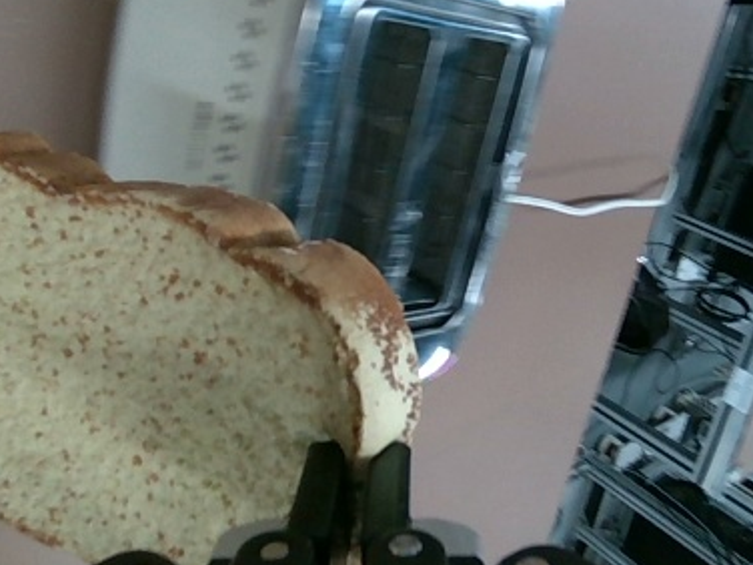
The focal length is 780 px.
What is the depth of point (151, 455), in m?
0.174
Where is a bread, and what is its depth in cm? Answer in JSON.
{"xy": [175, 343], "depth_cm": 16.4}
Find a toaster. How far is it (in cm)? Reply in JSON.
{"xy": [335, 33], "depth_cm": 29.5}
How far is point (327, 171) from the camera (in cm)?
31.5
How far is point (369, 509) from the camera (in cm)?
13.3
